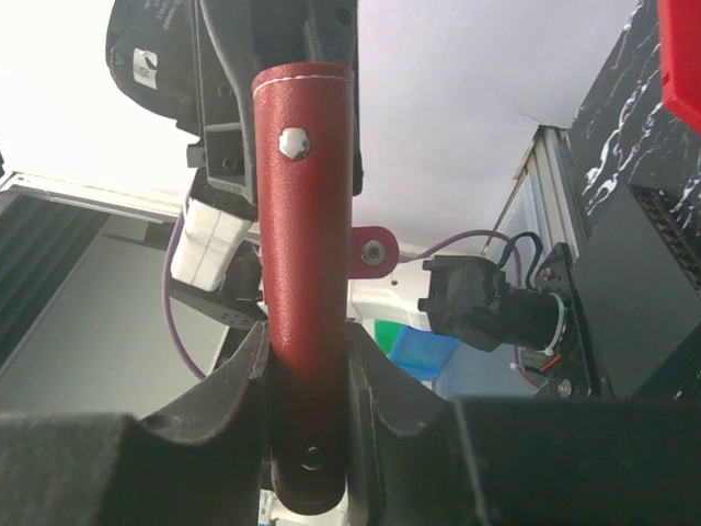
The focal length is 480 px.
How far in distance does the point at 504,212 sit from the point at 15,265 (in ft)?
9.587

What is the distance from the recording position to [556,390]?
1.607ft

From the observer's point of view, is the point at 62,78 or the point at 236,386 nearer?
the point at 236,386

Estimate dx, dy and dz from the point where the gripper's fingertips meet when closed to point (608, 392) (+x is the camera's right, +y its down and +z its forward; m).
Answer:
(0.220, 0.085, 0.247)

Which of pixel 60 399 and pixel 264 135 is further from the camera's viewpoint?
pixel 60 399

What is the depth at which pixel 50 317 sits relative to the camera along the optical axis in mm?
2807

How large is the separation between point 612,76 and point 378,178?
36.6 cm

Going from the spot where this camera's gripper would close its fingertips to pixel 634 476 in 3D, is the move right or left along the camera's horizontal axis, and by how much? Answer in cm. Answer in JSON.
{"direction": "right", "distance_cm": 3.1}

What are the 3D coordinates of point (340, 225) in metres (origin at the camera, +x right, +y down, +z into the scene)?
(-0.003, -0.008, 0.107)

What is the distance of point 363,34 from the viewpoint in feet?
2.079

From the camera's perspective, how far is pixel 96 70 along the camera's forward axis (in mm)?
714

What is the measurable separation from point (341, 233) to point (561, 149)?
0.630m

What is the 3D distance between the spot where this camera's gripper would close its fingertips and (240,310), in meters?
0.391

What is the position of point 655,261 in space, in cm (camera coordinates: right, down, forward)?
(21.7, -0.1, 35.2)

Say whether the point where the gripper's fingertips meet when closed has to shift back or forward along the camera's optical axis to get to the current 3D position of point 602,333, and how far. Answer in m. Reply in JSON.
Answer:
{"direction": "forward", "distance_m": 0.249}

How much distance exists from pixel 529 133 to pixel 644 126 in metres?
0.267

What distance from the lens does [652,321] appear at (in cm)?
33.9

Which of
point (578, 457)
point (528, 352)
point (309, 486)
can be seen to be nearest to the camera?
point (578, 457)

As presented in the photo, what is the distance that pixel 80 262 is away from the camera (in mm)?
3073

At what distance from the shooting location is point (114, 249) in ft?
10.326

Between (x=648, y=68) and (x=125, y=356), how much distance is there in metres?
2.851

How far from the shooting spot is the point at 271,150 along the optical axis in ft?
0.334

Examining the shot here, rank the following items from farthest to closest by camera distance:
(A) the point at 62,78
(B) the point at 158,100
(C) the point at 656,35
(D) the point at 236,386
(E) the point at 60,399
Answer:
(E) the point at 60,399, (A) the point at 62,78, (C) the point at 656,35, (B) the point at 158,100, (D) the point at 236,386

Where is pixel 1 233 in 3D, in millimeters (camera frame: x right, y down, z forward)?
(-1971, -165, 2532)

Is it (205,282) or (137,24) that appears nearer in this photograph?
(137,24)

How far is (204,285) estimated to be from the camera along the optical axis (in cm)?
48.6

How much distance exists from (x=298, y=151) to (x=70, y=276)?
134.88 inches
